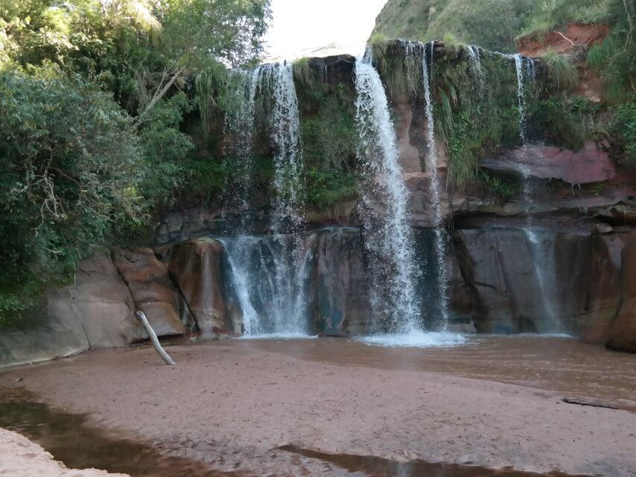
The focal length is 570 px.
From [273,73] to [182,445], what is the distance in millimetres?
12768

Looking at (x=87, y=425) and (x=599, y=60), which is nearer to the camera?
(x=87, y=425)

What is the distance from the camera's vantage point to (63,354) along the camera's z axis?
1106cm

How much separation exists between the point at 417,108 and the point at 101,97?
9064 millimetres

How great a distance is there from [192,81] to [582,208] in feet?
36.6

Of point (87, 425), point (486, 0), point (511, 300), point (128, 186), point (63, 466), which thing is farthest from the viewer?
point (486, 0)

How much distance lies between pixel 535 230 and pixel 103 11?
11996mm

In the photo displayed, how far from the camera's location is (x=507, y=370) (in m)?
8.88

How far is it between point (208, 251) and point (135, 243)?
212 centimetres

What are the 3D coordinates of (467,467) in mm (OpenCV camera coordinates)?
(1332, 2034, 5054)

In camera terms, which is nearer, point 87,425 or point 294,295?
point 87,425

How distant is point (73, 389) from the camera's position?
816 cm

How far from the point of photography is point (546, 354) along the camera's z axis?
33.9 ft

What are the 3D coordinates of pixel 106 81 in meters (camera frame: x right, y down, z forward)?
(-5.27, -3.93, 14.33)

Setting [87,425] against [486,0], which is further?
[486,0]

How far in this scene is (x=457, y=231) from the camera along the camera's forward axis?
14.3 metres

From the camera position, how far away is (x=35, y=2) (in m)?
13.2

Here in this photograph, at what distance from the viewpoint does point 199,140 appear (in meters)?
16.7

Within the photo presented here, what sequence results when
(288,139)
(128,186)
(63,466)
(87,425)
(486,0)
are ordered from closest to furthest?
1. (63,466)
2. (87,425)
3. (128,186)
4. (288,139)
5. (486,0)

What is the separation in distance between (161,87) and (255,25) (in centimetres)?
337

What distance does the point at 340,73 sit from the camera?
53.5 feet

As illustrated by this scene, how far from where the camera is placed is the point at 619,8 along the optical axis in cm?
1567

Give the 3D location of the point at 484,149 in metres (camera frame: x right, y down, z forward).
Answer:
(4.58, -2.43, 15.40)
